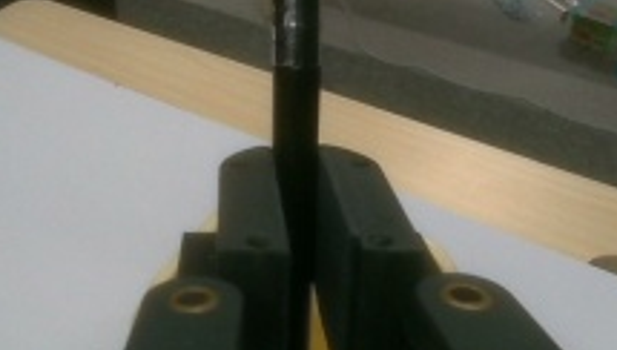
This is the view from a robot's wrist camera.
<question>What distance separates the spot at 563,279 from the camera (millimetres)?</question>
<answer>348 millimetres</answer>
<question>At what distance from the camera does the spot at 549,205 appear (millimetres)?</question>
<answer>424 millimetres</answer>
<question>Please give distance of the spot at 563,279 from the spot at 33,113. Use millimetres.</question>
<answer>351 millimetres</answer>
